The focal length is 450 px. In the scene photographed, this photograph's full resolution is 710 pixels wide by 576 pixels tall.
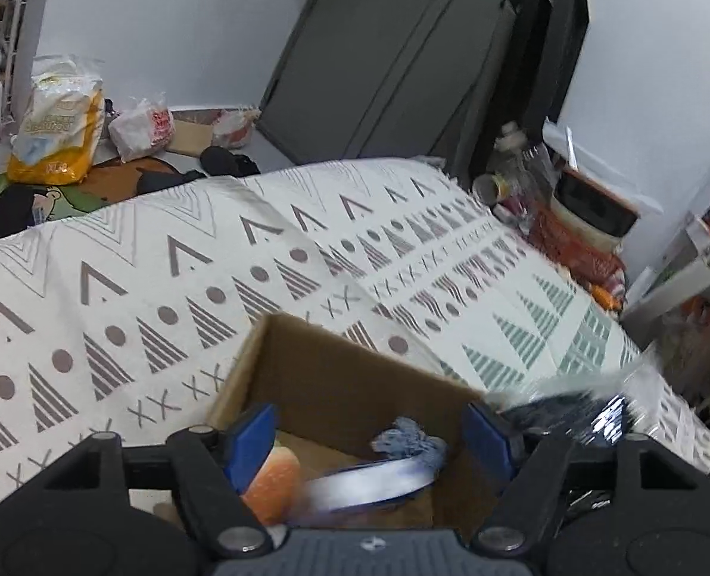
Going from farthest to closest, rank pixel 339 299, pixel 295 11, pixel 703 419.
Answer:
pixel 295 11 → pixel 703 419 → pixel 339 299

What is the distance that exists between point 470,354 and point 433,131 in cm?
95.2

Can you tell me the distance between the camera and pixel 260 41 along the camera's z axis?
131.3cm

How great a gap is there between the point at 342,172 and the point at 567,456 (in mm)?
511

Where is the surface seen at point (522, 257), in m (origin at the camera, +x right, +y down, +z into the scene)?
(0.241, -0.045, 0.611)

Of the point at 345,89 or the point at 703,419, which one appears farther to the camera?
the point at 345,89

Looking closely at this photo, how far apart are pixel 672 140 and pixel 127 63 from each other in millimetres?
1422

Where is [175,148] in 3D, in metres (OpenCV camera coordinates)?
(-0.542, -0.422, 1.216)

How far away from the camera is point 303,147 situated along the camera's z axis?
149.5 centimetres

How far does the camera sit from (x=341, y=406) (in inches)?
9.99

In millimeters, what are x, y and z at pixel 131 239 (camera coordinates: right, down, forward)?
(-181, -40, 326)

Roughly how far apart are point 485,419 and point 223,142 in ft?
4.55

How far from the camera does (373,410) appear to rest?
0.826 ft

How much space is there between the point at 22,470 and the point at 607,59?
1.24 m

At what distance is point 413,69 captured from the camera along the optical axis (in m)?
1.18

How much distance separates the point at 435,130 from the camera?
3.937 feet

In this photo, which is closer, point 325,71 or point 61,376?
point 61,376

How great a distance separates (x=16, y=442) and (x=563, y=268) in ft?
2.35

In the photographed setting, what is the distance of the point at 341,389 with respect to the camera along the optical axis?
24.7 centimetres

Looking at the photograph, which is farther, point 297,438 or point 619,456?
point 297,438

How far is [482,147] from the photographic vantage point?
802 millimetres

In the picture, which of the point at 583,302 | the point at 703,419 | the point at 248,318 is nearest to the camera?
the point at 248,318

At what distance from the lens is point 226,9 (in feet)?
3.66
